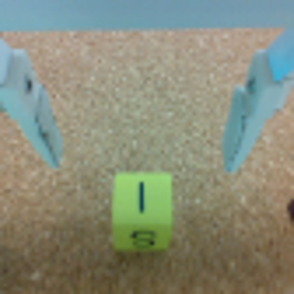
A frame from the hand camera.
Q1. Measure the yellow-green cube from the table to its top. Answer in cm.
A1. 3.7 centimetres.

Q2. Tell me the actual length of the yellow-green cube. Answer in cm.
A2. 4.5 centimetres.

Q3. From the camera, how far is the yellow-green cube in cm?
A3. 20.3 centimetres.

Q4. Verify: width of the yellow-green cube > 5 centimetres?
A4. No.

